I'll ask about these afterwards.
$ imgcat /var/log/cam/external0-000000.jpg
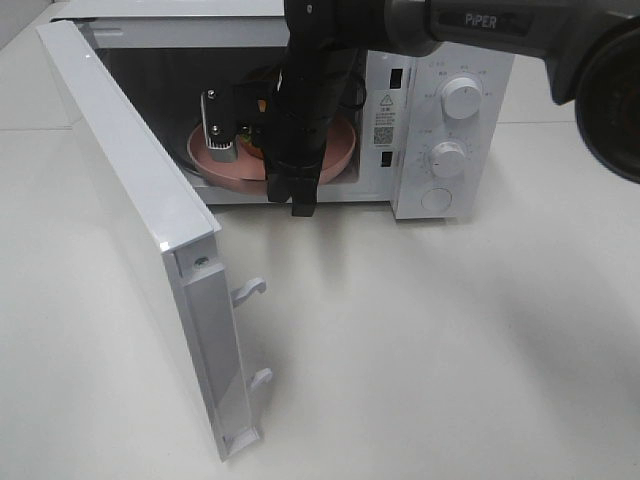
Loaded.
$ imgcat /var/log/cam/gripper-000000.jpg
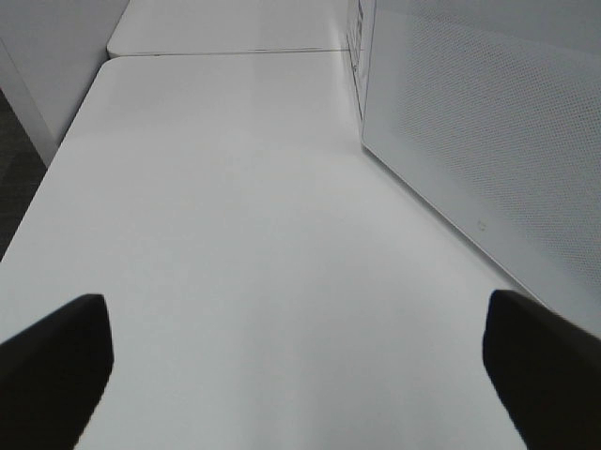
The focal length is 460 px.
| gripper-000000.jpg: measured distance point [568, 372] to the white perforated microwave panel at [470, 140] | 10.4 in. |
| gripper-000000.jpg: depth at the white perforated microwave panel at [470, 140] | 13.1 in. |
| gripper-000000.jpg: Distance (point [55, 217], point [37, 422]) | 14.7 in. |
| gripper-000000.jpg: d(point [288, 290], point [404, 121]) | 6.8 in. |
